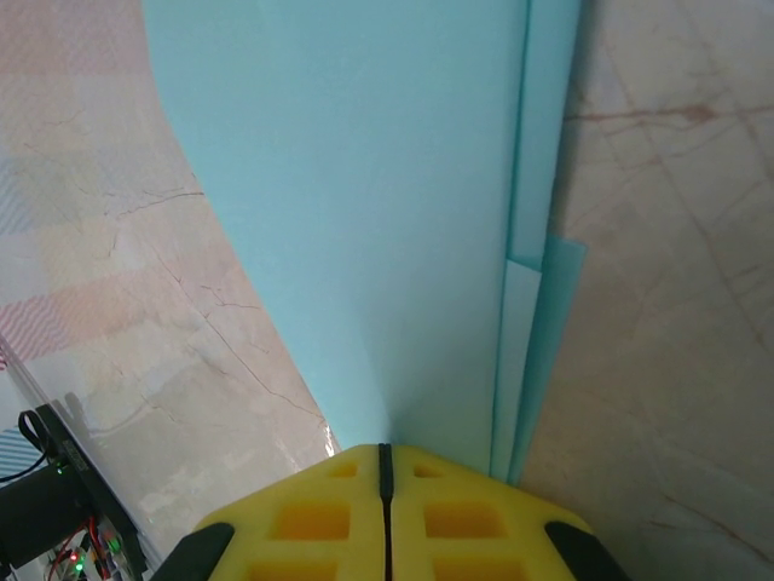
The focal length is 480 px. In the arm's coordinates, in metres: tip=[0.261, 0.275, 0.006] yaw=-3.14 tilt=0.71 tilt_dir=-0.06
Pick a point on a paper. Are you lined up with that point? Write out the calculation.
Paper: at (364, 218)
Spot straight below the gripper: (395, 465)
Offset right in the picture ≈ -0.006 m
Offset up in the picture ≈ 0.050 m
Picture right, in the arm's axes = (cos(yaw), sin(yaw)) = (cos(-3.14), sin(-3.14)) = (-1.000, -0.002)
Picture up, in the arm's axes = (-sin(yaw), cos(yaw)) = (0.002, -1.000)
Move = offset right · picture right + offset up · picture up = -0.006 · (-1.000, -0.002) + 0.050 · (0.002, -1.000) = (0.006, -0.050) m
Target = tip + move = (0.261, 0.275) + (0.006, -0.050) = (0.267, 0.225) m
Distance to move = √(0.006² + (-0.050)²) = 0.050 m
Lined up (within 0.02 m)? 0.050 ≥ 0.02, so no
